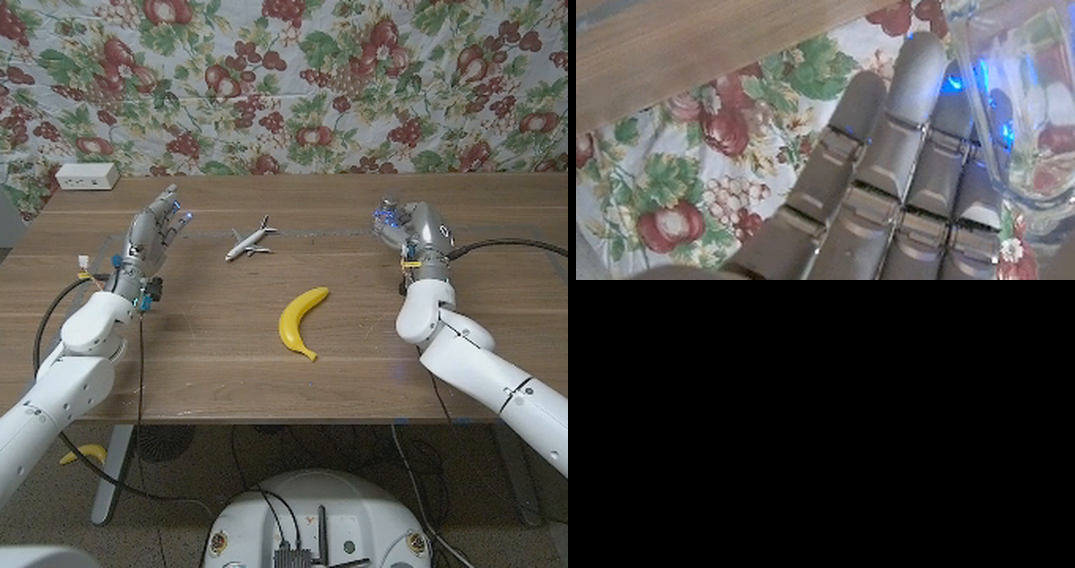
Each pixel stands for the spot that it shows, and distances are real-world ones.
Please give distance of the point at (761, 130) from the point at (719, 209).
The real-world distance between the point at (761, 130) and the point at (719, 209) is approximately 4.7 inches.
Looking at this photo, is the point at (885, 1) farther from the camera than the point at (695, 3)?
Yes
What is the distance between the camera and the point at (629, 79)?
The point at (629, 79) has a depth from the camera of 18.7 inches.
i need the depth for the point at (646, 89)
The camera sees the point at (646, 89) at a depth of 20.9 inches.
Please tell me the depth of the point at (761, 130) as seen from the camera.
In this image, the depth of the point at (761, 130) is roughly 23.2 inches.
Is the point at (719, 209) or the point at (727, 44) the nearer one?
Of the point at (727, 44) and the point at (719, 209), the one nearer the lens is the point at (727, 44).
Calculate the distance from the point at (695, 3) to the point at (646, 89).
The vector from the point at (695, 3) to the point at (646, 89) has a length of 8.3 inches.
